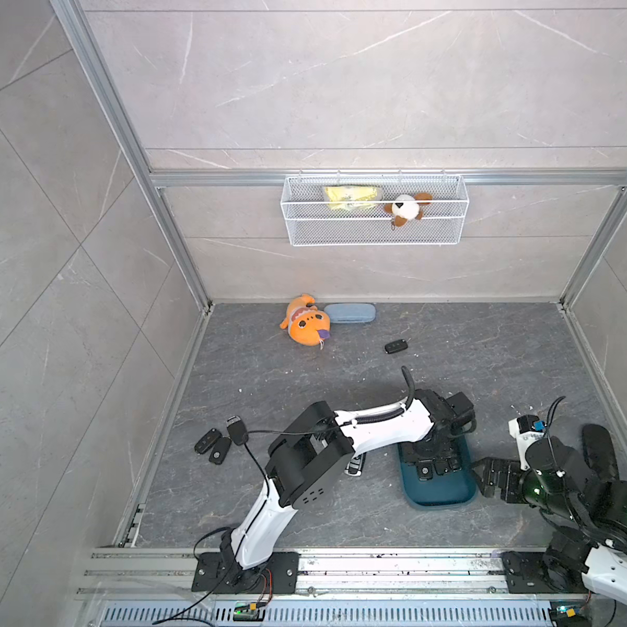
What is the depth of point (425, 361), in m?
1.086
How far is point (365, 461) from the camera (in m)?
0.893
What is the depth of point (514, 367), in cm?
107.4
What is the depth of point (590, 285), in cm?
119.1
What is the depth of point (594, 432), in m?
0.936
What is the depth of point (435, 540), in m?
0.792
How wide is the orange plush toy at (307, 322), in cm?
16.6
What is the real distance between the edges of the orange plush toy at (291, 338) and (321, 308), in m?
0.120
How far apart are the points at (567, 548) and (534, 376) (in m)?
0.487
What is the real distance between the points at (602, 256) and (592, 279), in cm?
9.1
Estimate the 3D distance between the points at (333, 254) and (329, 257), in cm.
1.5
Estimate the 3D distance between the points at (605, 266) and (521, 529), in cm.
76.8
